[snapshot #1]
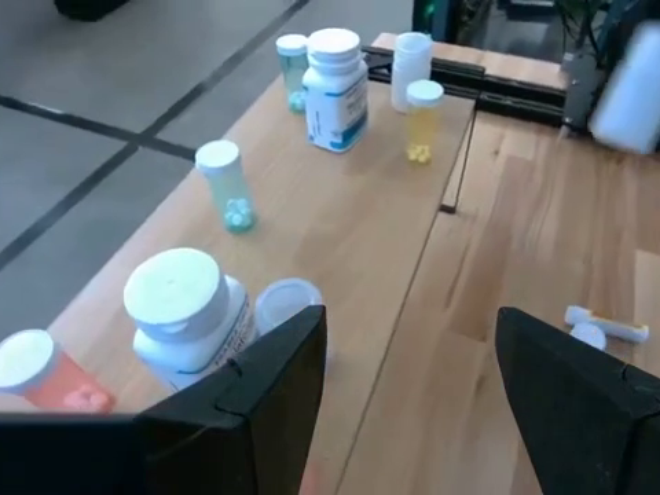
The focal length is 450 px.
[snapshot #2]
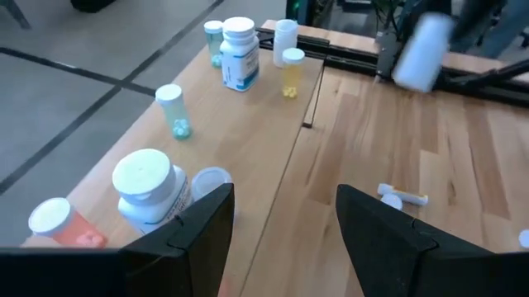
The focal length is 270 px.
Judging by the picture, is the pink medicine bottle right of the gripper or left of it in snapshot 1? left
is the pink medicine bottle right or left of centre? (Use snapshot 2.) left
